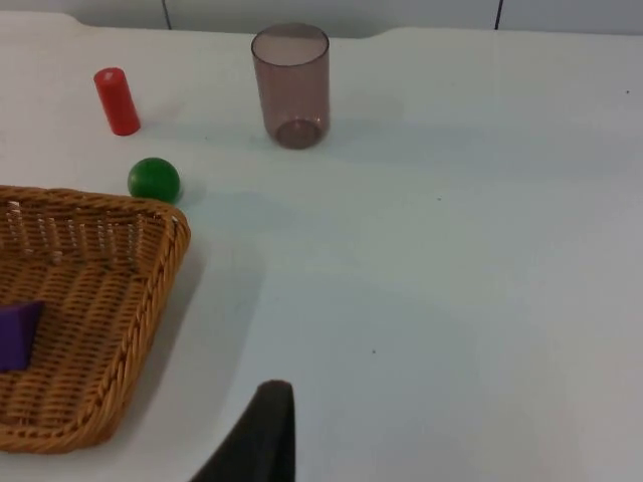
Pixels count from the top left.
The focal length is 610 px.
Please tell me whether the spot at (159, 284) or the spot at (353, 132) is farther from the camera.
the spot at (353, 132)
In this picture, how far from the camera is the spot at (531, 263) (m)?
0.495 m
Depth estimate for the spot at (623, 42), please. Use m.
0.708 m
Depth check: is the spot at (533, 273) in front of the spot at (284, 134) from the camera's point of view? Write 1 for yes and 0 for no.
1
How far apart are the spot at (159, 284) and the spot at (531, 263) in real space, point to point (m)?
0.291 m
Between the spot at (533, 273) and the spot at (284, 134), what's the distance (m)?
0.263 m
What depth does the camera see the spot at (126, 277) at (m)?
0.496 m
